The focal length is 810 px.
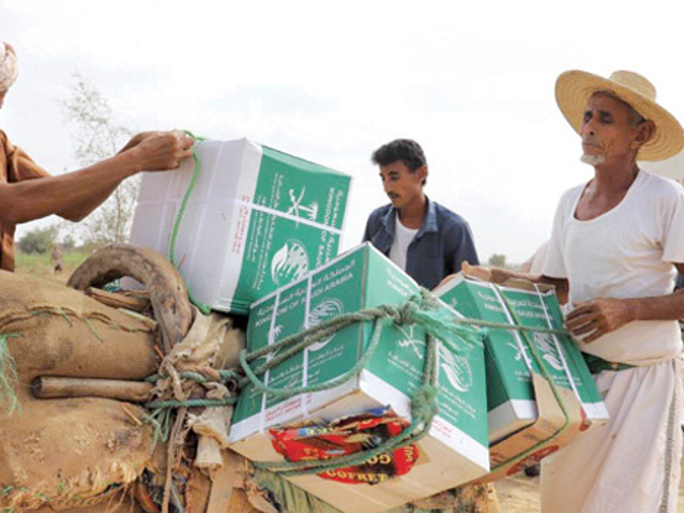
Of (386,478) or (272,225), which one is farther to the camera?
(272,225)

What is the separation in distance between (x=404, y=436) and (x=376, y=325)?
0.24 meters

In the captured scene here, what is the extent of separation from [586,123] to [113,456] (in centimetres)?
193

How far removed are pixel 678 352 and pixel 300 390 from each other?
1583mm

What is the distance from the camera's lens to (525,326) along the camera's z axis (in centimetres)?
225

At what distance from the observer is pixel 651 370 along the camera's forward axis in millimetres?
2630

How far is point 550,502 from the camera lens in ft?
9.06

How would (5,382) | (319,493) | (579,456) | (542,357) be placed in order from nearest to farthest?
(5,382) < (319,493) < (542,357) < (579,456)

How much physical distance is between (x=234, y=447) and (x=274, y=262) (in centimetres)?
58

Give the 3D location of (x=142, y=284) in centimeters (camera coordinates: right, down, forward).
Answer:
(-52, 7, 208)

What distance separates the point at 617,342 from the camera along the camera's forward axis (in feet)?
8.46

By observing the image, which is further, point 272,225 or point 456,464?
point 272,225

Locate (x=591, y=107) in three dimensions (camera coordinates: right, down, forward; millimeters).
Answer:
(850, -509, 2767)

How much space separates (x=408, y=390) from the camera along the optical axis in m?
1.68

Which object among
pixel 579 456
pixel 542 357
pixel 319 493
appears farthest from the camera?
pixel 579 456

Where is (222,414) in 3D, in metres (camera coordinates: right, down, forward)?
(-0.27, 0.35, 1.80)

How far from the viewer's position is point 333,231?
2.30 metres

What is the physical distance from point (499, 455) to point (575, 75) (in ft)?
4.74

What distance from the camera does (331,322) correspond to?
1.76m

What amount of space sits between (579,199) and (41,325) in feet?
6.38

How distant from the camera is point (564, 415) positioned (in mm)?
2030

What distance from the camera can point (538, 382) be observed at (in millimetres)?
2070

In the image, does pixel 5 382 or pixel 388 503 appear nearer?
pixel 5 382
